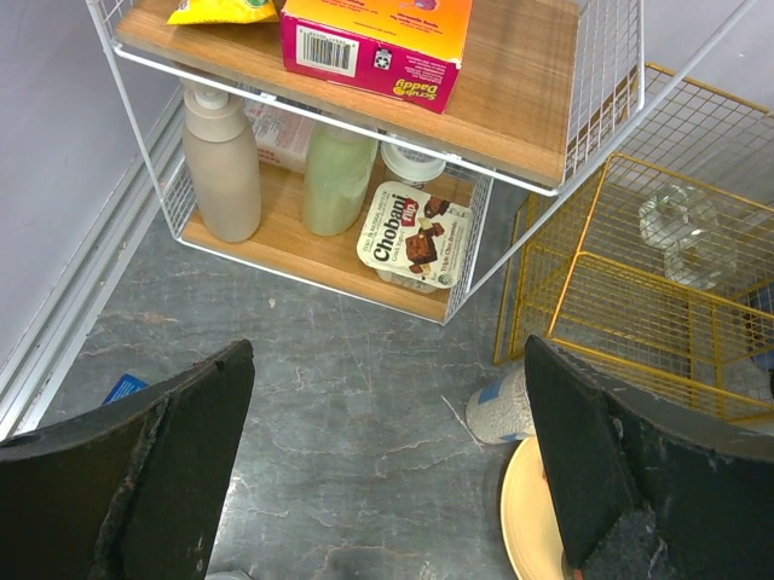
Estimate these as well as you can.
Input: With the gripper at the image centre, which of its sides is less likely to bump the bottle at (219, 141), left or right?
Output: right
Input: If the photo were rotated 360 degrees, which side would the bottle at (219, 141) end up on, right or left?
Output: left
